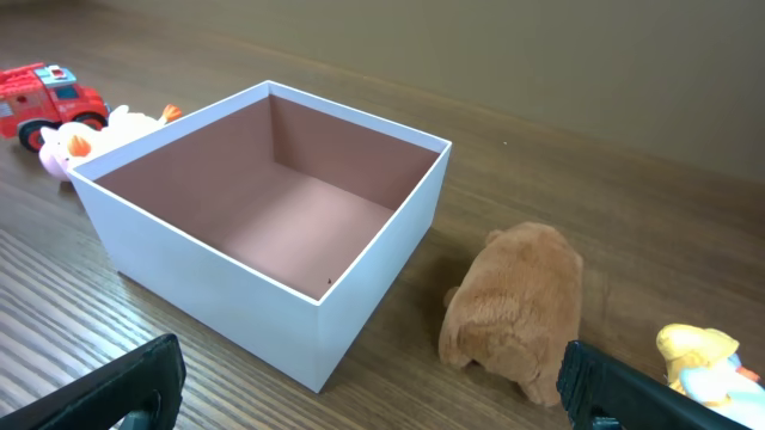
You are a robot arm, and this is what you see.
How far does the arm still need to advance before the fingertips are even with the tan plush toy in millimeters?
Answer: 105 mm
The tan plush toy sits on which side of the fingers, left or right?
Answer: Right
